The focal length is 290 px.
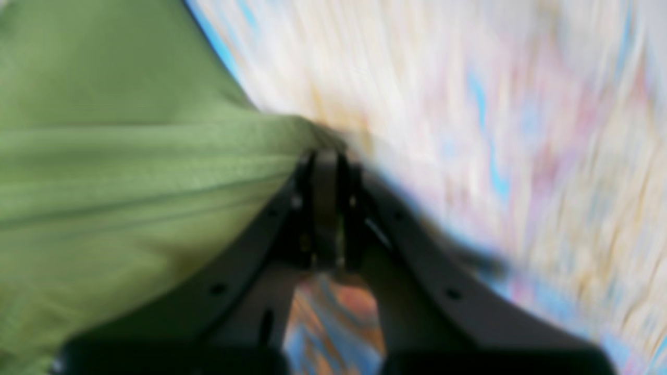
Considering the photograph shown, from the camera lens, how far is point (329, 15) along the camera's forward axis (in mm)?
163

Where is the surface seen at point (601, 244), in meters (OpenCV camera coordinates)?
(0.134, 0.028, 0.140)

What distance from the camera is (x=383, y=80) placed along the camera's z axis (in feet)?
0.52

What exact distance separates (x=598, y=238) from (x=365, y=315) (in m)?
0.13

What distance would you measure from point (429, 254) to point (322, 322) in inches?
4.62

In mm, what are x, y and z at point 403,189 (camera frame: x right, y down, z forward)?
(39, 1, 160)

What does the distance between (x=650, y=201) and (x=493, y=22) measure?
0.12 meters

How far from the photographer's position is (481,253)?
0.15 metres

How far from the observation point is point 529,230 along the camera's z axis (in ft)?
0.48

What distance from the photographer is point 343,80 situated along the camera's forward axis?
164 mm

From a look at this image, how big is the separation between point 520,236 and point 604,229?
38mm

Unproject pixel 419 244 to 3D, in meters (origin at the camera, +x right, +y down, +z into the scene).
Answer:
(0.022, 0.014, 0.072)

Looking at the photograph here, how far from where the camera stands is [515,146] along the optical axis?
0.481 feet

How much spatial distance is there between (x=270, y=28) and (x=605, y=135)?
187 millimetres

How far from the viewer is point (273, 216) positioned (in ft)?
0.28

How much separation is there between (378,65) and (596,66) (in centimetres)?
10.6

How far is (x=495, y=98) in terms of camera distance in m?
0.15

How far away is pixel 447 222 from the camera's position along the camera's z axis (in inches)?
6.12
